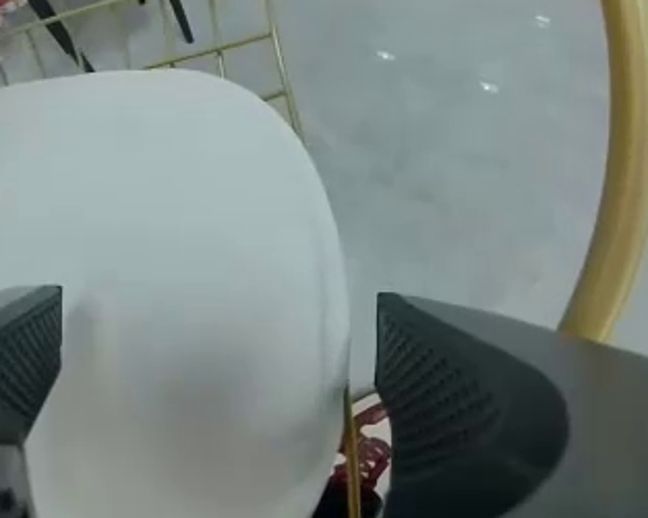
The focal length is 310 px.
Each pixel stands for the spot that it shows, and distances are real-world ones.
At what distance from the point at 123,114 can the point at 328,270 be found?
132 millimetres

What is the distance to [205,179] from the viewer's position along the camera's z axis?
13.1 cm

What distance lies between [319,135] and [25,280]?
0.63 metres

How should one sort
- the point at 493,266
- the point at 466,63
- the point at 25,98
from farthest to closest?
the point at 466,63 → the point at 493,266 → the point at 25,98

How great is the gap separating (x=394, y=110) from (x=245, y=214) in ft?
2.23

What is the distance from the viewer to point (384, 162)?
0.67 metres

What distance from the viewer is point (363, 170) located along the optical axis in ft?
2.15

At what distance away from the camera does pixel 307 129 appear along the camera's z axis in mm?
664

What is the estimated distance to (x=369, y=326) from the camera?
0.60 metres

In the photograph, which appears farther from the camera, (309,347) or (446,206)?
(446,206)

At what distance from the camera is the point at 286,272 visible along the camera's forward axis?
125 mm

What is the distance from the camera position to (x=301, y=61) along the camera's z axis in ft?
2.30

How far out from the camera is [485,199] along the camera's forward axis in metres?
0.67

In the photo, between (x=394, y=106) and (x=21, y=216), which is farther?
(x=394, y=106)

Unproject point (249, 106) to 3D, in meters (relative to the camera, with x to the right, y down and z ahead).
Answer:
(-0.031, -0.067, 0.125)

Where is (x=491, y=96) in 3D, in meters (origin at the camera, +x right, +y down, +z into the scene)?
(0.455, -0.370, 0.736)

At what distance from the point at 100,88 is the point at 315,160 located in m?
0.55

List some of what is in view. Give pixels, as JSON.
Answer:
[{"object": "chair", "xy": [628, 170]}]
